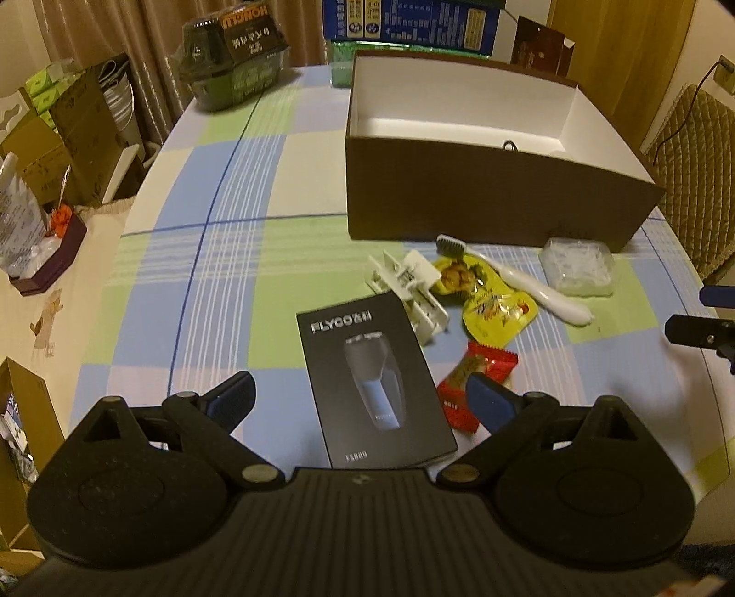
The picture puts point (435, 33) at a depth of 16.9 inches.
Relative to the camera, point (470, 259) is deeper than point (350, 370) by 4.1 inches.
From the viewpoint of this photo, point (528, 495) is 1.9 inches away.
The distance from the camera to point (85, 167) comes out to 30.8 inches.
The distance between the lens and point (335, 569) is 1.5 inches.
